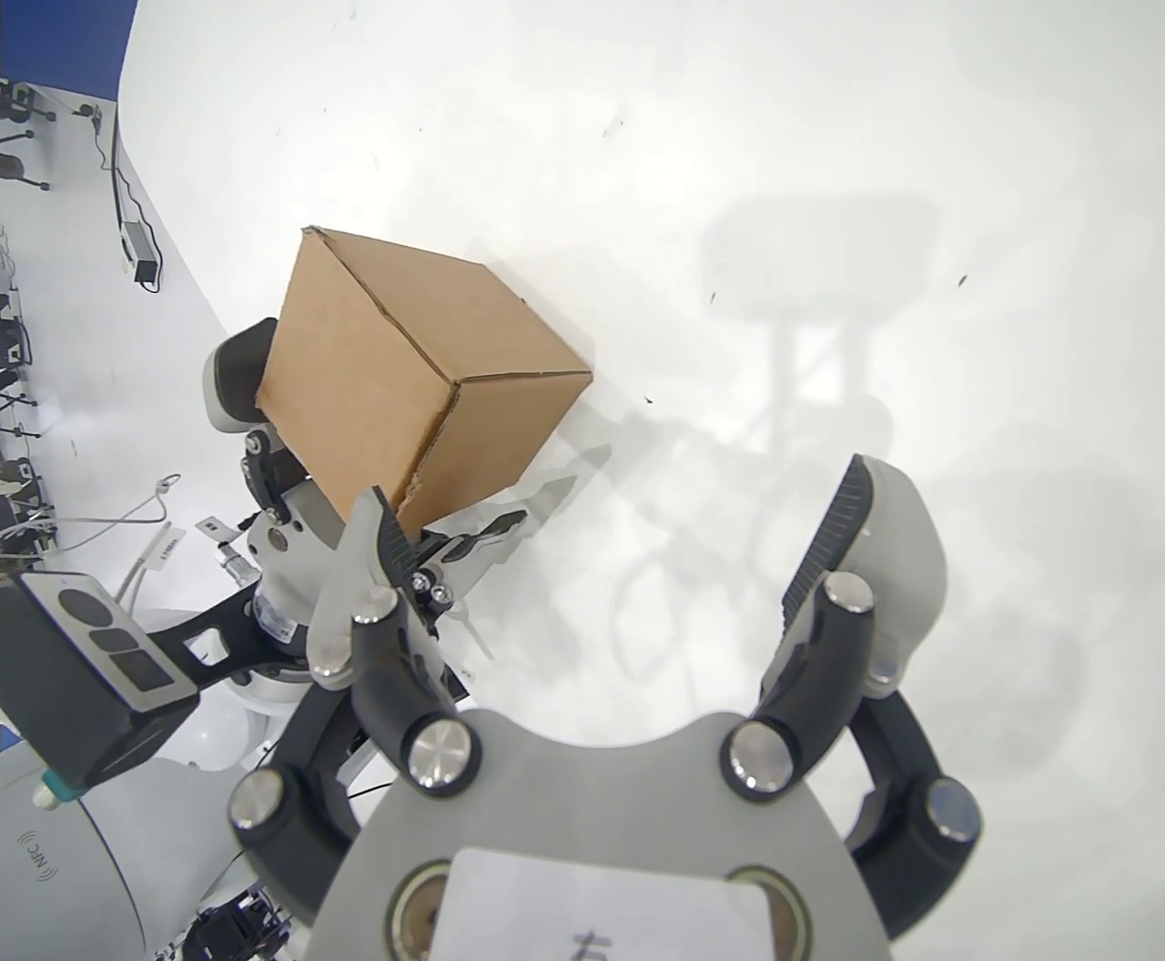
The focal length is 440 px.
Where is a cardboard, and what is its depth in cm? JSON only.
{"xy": [410, 375], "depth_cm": 12.3}
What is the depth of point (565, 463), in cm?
20.3
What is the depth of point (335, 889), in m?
0.044
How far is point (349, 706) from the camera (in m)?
0.073
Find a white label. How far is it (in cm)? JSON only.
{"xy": [503, 905], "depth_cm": 4.1}
